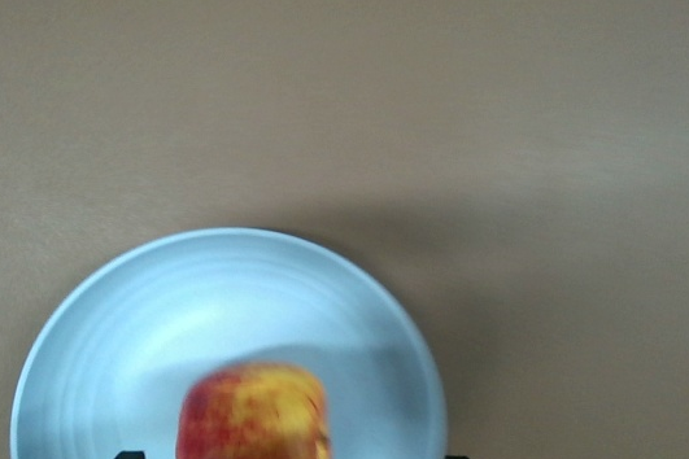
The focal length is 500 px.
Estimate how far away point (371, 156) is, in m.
0.255
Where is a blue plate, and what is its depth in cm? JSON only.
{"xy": [103, 354], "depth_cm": 24.0}
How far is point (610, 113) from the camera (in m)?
0.268
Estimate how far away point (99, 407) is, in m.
0.244
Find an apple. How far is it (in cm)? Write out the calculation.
Pixel: (253, 444)
Opposite edges: (177, 449), (331, 449)
Span in pixels = 331 - 177 = 154 px
True span ~ 7.0 cm
Distance = focal length * true span / span in pixels = 500 * 7.0 / 154 = 22.7 cm
